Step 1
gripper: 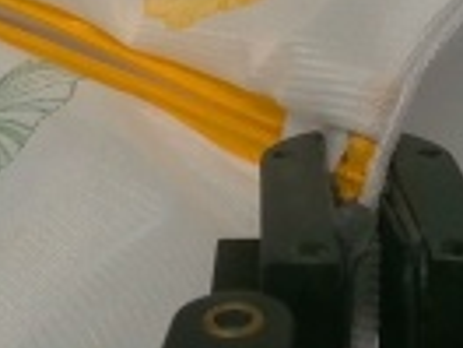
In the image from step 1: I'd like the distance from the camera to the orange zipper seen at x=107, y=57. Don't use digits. Seven inches.
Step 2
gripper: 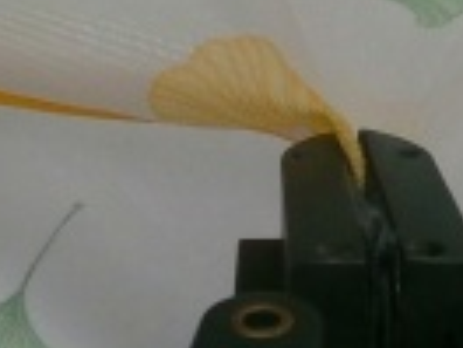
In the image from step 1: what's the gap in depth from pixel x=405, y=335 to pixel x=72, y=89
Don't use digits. Four inches.
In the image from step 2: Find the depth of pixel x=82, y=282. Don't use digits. Eight inches.
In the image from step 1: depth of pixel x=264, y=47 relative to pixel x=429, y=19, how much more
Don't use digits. One inch.
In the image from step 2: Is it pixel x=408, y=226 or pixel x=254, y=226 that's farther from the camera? Pixel x=254, y=226.
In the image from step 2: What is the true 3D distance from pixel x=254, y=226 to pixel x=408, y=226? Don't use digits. Five inches.
